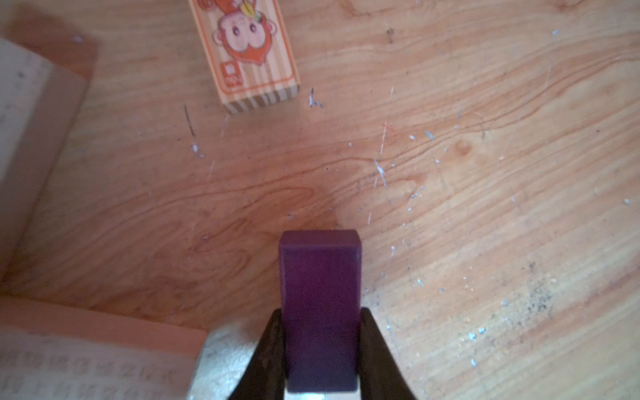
In the plane perpendicular to the gripper's axis, the tool must move to align with the small dark purple block at (320, 293) by 0.001 m left and 0.022 m up.
In the plane perpendicular to the gripper's axis, the tool must move to align with the monkey-printed block at (249, 52) by 0.027 m left and 0.094 m up.
Looking down the gripper's axis, the fingertips are behind the monkey-printed block at (249, 52) by 0.032 m.
